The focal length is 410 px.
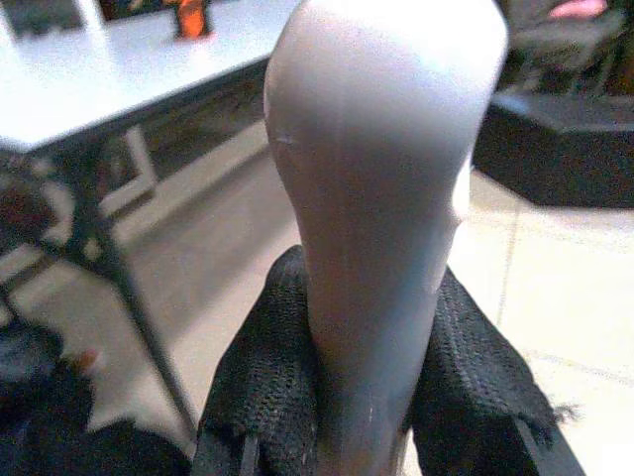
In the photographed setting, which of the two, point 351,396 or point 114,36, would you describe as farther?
point 114,36

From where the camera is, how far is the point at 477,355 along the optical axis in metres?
0.060

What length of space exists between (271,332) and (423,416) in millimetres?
28

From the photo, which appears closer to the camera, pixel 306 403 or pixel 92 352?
pixel 306 403

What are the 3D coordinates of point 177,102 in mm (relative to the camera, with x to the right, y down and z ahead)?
(-176, -168, 500)

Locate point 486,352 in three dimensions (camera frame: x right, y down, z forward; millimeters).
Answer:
(25, 17, 61)

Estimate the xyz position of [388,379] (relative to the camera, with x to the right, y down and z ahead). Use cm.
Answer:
(1.0, 2.1, 6.0)

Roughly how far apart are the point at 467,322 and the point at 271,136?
0.042 m

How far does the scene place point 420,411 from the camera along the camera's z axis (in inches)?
2.57

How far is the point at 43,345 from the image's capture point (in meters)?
0.843

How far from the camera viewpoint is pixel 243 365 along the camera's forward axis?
0.197 ft

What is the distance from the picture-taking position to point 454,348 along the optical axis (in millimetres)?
61

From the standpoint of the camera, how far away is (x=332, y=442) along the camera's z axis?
0.068 metres

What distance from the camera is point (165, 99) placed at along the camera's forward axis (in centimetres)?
48.0

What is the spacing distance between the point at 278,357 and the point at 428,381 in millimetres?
23

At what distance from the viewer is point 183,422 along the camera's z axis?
2.505 ft

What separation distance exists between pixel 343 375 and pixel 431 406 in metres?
0.015

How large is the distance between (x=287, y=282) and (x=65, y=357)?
104.8cm

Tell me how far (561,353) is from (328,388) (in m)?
0.970

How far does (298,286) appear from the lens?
0.226 ft
